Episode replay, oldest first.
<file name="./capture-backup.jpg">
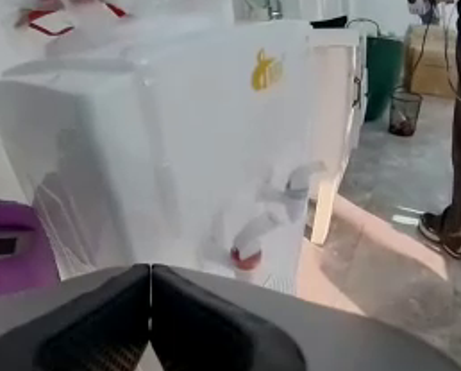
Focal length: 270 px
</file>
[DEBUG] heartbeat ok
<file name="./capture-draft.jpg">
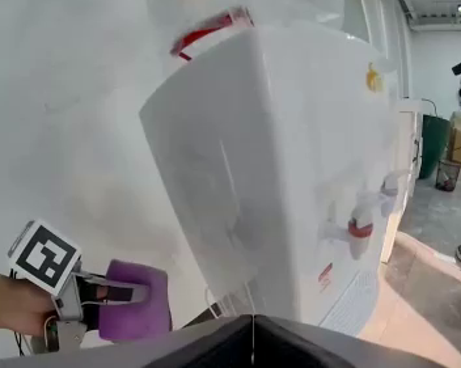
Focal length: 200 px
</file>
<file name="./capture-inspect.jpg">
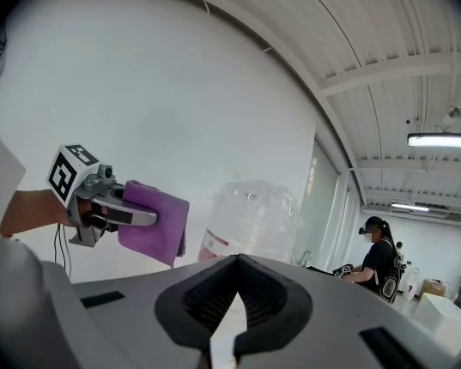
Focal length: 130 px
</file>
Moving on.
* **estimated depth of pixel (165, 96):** 592 millimetres
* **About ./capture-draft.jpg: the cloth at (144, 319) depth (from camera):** 251 millimetres
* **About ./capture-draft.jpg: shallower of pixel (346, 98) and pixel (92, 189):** Pixel (346, 98)
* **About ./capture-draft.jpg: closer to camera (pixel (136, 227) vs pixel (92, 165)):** Pixel (92, 165)
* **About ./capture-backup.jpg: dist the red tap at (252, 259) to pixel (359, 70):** 1188 millimetres
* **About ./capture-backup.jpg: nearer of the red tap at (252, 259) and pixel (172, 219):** Pixel (172, 219)
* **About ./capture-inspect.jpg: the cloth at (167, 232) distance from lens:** 212 millimetres
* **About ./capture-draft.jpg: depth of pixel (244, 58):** 100 millimetres
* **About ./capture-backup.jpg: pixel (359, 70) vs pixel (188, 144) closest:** Pixel (188, 144)
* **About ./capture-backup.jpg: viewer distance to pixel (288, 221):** 324 millimetres
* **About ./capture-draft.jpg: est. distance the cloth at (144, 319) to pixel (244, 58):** 340 millimetres
